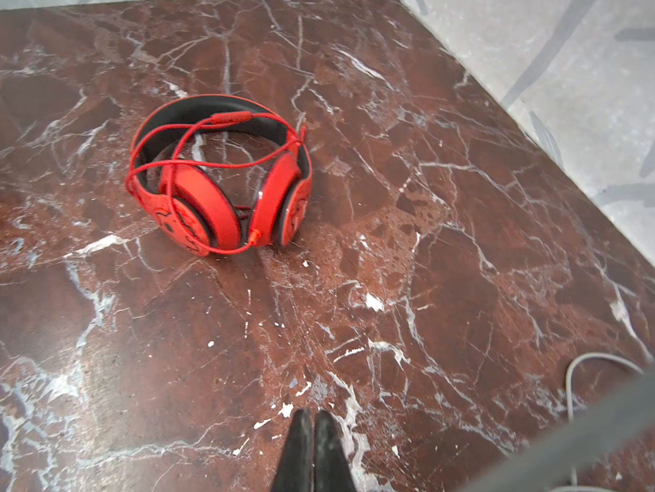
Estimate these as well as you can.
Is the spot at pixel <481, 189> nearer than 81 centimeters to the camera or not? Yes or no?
yes

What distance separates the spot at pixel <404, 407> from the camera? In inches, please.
10.4 inches

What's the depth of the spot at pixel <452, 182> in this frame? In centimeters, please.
40.7 centimeters

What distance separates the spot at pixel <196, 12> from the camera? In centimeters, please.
46.7 centimeters

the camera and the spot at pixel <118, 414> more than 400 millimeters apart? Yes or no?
no

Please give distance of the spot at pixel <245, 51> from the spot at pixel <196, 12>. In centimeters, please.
11.4 centimeters

